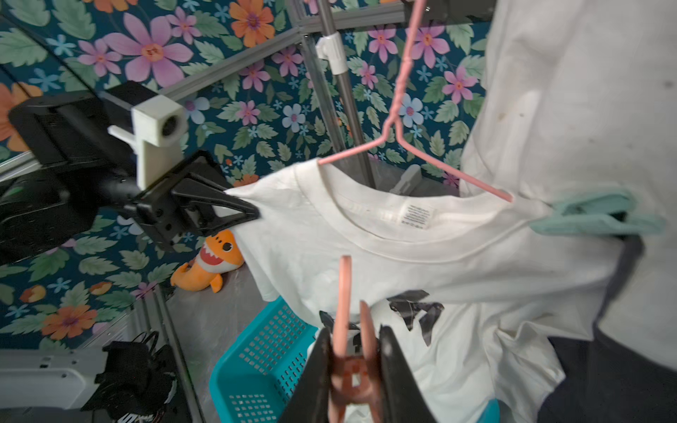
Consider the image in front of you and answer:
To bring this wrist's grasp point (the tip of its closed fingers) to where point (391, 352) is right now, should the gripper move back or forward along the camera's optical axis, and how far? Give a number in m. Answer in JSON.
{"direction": "back", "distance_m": 0.025}

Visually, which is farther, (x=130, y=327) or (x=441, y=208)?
(x=130, y=327)

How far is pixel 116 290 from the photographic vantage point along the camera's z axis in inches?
25.40

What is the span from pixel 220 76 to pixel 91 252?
1.692ft

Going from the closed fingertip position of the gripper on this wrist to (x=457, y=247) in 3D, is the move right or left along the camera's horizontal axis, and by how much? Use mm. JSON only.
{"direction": "right", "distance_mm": 100}

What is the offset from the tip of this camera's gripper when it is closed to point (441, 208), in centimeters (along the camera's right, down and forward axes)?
(8.5, -4.9, 12.6)

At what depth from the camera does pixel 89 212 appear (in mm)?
257

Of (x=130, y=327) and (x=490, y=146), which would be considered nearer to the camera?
(x=490, y=146)

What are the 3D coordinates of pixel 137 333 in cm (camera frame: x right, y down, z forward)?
(-53.7, 30.1, 60.1)

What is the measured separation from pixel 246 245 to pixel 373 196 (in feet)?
0.55

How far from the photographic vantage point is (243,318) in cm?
55.8

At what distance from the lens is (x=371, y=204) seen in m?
0.23

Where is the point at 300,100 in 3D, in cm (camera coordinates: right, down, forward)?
(-16.6, -33.7, 81.3)

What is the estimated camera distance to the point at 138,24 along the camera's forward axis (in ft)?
1.65

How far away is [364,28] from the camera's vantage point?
0.57 metres

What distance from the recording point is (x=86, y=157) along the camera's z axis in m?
0.23

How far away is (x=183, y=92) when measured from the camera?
0.57m

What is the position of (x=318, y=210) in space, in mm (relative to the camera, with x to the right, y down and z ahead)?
(-28, 3, 223)

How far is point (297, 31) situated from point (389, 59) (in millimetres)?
319

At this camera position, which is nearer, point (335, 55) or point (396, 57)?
point (335, 55)

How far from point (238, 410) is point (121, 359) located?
0.23 metres

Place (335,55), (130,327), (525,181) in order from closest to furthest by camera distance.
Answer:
(525,181) < (335,55) < (130,327)

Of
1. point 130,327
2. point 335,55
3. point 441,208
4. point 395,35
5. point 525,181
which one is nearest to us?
point 525,181

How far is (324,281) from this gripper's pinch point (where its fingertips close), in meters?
0.23

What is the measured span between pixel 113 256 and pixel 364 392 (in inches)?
32.43

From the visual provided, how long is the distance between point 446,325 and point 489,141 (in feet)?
0.71

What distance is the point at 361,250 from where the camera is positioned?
247mm
